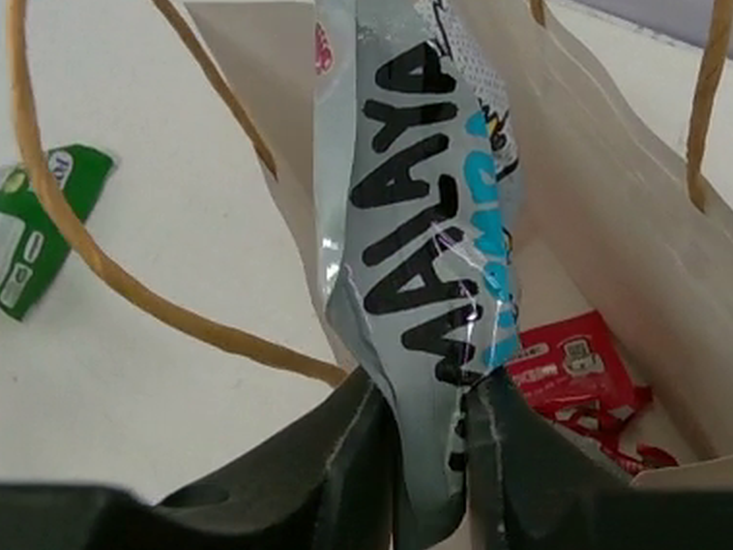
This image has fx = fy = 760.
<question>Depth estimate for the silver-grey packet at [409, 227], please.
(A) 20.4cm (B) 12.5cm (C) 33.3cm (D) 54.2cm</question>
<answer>(B) 12.5cm</answer>
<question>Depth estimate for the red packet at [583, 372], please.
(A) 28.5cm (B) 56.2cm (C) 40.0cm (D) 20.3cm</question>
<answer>(C) 40.0cm</answer>
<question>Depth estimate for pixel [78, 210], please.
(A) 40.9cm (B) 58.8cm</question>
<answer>(B) 58.8cm</answer>
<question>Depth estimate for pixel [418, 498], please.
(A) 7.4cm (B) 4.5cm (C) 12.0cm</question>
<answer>(C) 12.0cm</answer>
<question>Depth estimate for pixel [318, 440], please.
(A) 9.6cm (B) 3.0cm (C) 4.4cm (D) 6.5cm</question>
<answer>(A) 9.6cm</answer>
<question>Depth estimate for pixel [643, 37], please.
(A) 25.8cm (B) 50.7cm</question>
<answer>(B) 50.7cm</answer>
